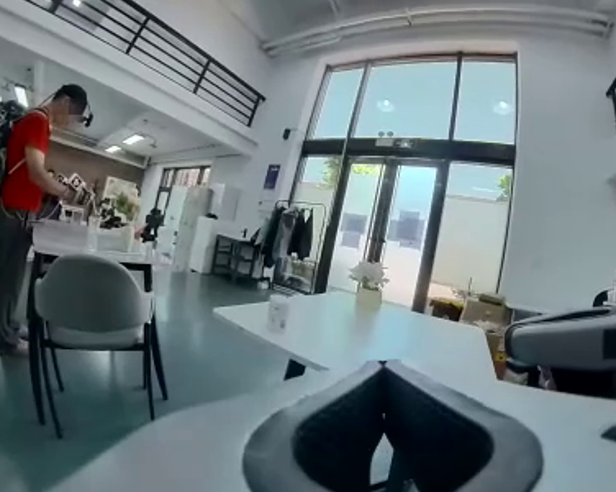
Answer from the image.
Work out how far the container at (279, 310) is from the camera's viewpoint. 0.6 meters
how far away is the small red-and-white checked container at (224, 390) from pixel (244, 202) I can't tell, because I don't see any small red-and-white checked container.
